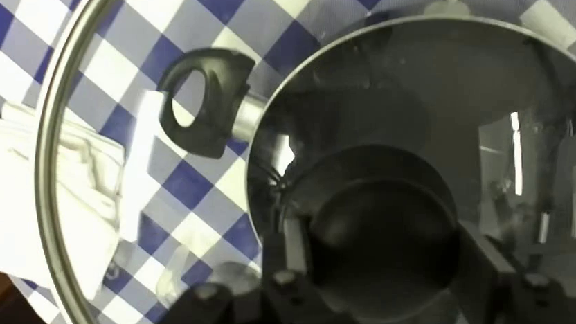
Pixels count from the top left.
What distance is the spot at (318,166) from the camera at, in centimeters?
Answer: About 17.6 cm
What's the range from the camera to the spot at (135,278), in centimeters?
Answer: About 58.3 cm
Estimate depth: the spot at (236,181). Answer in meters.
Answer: About 0.492 m
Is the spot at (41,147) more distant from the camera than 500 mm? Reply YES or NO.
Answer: NO
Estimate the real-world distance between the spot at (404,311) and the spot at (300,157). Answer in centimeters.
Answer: About 7.7 cm
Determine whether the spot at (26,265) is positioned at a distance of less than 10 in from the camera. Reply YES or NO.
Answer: NO
